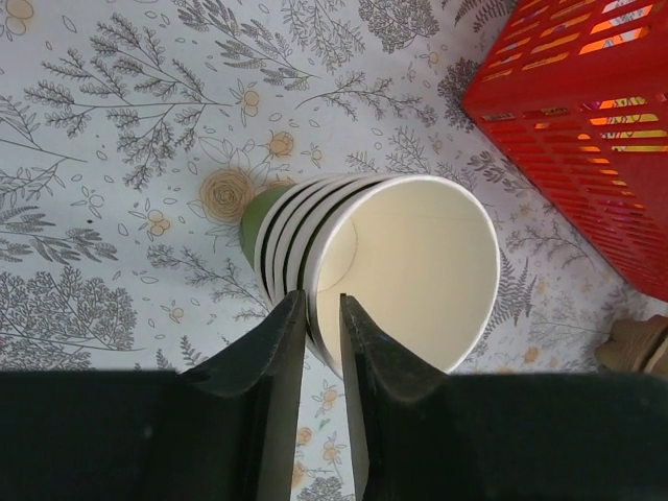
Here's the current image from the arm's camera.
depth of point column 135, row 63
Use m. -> 0.259
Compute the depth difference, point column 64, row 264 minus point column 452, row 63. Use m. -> -0.089
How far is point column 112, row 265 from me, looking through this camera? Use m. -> 0.276
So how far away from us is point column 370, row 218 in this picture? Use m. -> 0.231
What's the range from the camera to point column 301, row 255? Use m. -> 0.154
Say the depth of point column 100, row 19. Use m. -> 0.247
